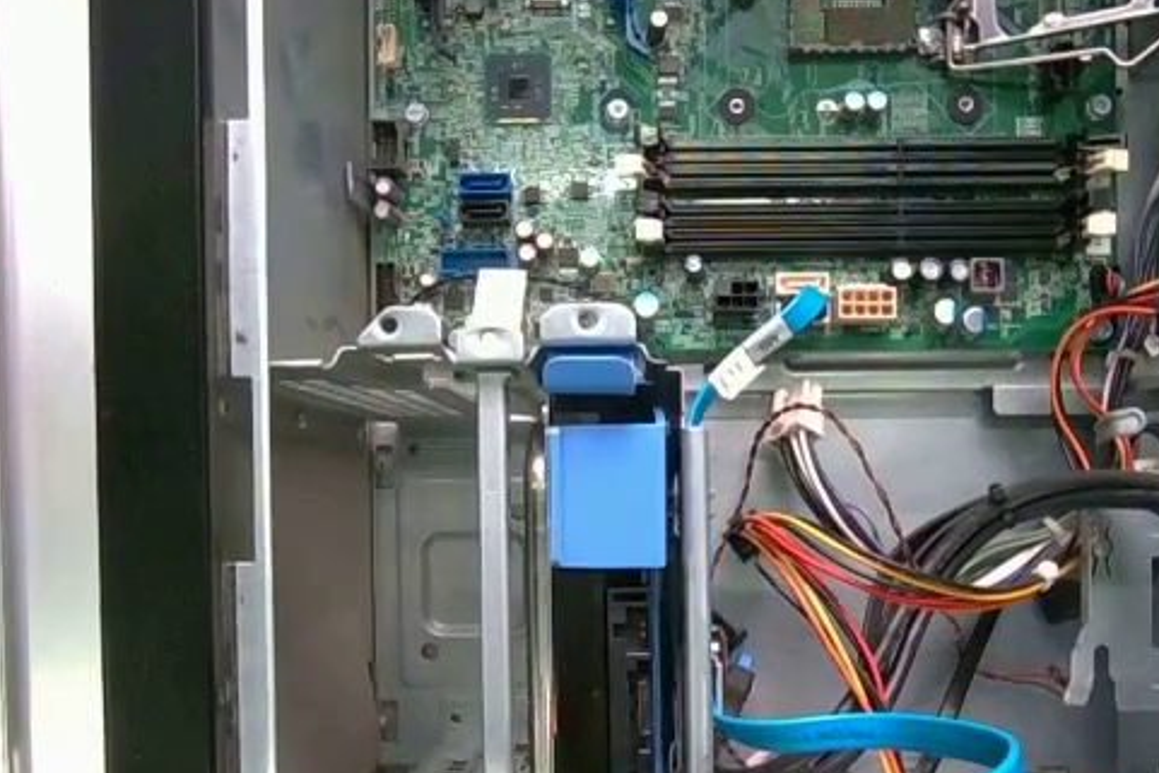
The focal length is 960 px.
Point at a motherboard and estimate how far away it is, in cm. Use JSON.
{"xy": [687, 116], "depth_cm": 31.1}
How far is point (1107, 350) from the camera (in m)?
0.311
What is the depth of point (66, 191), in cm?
33.1
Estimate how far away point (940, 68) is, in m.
0.310
